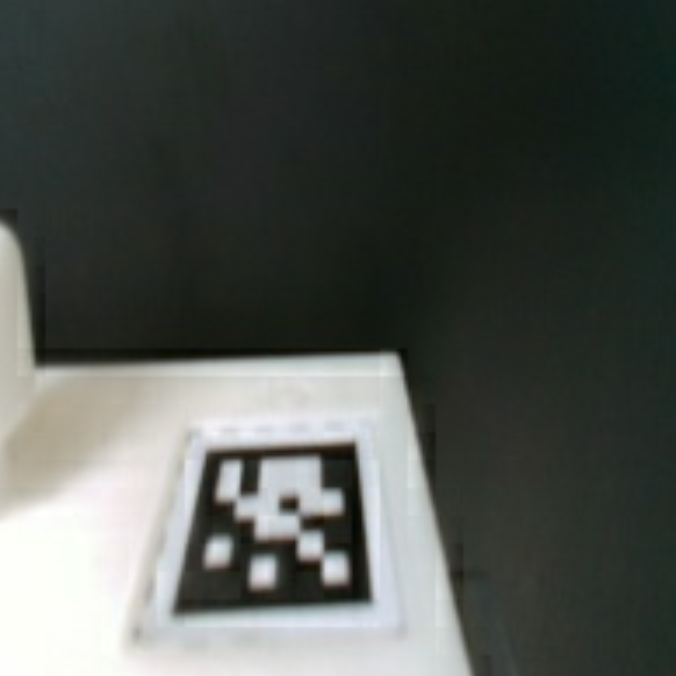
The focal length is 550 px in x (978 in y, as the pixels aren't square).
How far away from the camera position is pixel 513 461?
0.360 ft

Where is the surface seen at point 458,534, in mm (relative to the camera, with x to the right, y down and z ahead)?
(24, 22, 111)

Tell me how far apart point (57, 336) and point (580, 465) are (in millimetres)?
100

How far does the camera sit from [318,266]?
9.9 centimetres

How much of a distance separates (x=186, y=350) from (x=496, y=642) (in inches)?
2.83

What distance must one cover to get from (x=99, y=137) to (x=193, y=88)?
0.055 feet

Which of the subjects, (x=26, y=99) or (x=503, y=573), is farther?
(x=503, y=573)

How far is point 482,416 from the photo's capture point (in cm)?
10.7

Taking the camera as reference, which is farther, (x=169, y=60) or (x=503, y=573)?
(x=503, y=573)

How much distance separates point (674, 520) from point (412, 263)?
6.4 cm

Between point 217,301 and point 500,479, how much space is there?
0.191 feet

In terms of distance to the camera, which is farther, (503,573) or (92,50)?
(503,573)

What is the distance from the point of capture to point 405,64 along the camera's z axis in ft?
0.309

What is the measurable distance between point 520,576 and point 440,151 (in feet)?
0.173

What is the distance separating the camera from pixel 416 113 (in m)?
0.096

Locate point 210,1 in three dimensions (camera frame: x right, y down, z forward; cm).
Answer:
(-2.1, -3.1, 9.0)

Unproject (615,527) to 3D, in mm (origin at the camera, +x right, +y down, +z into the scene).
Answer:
(56, 22, 114)

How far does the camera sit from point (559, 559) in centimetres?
11.4

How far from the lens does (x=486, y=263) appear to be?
0.102 metres

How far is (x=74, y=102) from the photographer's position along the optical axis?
3.59 inches

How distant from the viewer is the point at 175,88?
0.092m
